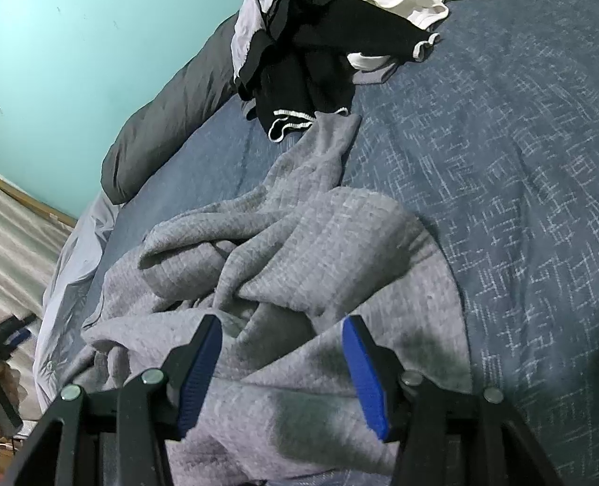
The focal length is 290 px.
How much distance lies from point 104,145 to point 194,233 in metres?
1.470

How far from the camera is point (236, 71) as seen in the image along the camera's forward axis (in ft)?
1.399

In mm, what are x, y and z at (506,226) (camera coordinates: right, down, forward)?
(118, -10, 135)

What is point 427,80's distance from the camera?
0.757 ft

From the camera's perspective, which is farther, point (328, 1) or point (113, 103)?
point (113, 103)

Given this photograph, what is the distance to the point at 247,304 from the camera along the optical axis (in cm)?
19.2

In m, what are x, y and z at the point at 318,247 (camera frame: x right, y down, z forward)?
(0.012, 0.003, 0.175)

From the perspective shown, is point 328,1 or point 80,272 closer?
point 328,1

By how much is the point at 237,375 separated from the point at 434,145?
21.0cm

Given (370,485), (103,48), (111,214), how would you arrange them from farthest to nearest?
(111,214) > (103,48) > (370,485)

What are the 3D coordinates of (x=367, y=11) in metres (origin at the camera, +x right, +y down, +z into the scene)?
(0.091, -0.292, 0.273)

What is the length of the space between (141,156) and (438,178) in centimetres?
102.5

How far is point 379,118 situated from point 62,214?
2.246 metres

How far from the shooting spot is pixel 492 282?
12.9 cm

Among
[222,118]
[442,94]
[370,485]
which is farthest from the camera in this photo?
[222,118]

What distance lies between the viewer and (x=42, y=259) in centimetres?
135.9

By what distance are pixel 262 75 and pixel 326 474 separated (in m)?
0.452

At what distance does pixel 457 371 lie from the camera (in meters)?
0.120

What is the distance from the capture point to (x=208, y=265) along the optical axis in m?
0.214

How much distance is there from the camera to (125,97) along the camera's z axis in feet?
3.383

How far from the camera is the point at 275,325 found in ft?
0.551

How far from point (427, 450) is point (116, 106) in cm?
151.2

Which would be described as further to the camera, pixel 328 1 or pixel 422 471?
pixel 328 1
